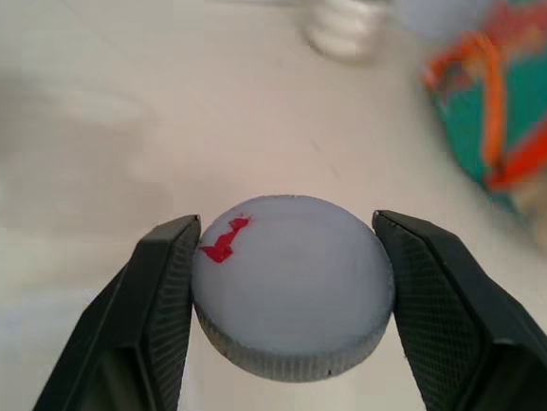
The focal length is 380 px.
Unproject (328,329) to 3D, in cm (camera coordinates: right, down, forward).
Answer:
(1.1, 2.5, 7.6)

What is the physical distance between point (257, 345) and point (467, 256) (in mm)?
44

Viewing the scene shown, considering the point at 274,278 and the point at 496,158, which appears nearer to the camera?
the point at 274,278

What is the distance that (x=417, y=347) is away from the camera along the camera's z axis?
78mm

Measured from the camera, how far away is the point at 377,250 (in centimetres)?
9.3

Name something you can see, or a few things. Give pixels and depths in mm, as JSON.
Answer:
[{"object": "grey lid", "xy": [290, 286], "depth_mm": 83}]

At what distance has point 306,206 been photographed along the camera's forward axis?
102 mm

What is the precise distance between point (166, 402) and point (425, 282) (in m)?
0.054

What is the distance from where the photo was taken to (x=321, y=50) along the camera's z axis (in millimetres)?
446

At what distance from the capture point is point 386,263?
0.299ft

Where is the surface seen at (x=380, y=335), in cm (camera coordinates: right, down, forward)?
(2.3, 2.8, 8.1)

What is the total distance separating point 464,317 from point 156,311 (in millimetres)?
51

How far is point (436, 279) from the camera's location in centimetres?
7.1

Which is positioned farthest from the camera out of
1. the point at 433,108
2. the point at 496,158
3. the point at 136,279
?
the point at 433,108

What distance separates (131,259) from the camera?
0.235ft

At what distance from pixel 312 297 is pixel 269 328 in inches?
0.46

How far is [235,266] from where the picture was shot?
87 millimetres

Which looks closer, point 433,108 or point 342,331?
point 342,331
